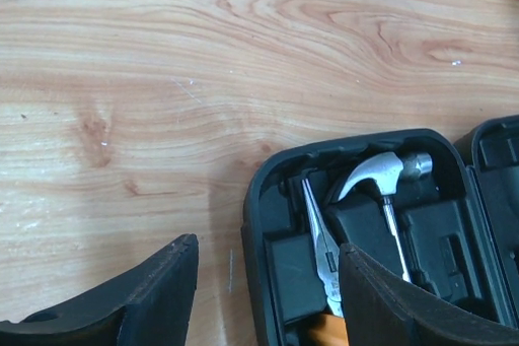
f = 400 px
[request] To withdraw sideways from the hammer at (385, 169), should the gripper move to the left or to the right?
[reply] Left.
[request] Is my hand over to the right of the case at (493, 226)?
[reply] No.
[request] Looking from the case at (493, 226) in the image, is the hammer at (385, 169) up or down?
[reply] Up.
